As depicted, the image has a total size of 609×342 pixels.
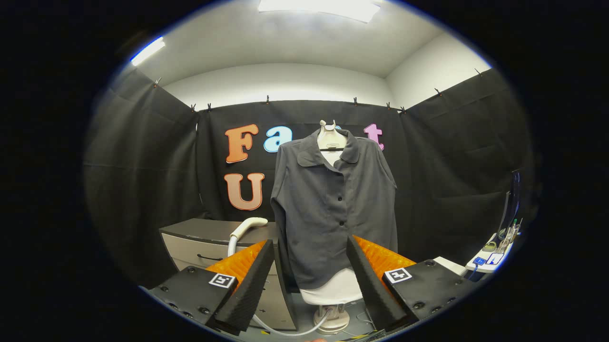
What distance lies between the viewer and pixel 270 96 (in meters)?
1.259

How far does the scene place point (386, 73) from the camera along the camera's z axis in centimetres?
179.4

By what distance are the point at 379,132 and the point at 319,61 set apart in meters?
1.709

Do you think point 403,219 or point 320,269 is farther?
point 403,219

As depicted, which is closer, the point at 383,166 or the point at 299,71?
the point at 383,166

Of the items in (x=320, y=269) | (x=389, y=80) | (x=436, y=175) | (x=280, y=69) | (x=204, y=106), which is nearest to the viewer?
(x=320, y=269)

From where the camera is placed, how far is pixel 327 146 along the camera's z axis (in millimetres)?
589

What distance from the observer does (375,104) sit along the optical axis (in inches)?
52.06

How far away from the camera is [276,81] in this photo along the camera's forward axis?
162.8 centimetres

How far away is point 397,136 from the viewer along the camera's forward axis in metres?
1.256

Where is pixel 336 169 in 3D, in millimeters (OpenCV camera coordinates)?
(100, -32, 547)

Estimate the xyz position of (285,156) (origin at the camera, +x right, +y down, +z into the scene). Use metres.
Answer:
(-0.085, -0.087, 0.575)

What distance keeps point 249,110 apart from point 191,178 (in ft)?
2.735

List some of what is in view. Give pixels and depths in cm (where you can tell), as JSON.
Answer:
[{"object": "low grey drawer cabinet", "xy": [217, 237], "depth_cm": 48.4}, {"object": "small white shelf", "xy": [483, 267]}, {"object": "white mannequin torso", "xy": [332, 138], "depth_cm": 60.7}, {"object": "collar", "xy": [311, 154], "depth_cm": 56.6}]

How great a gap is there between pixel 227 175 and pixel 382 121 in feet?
4.870

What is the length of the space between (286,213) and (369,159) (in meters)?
0.392

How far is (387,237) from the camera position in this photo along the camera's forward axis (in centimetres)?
50.2

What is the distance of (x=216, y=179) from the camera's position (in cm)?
115.8
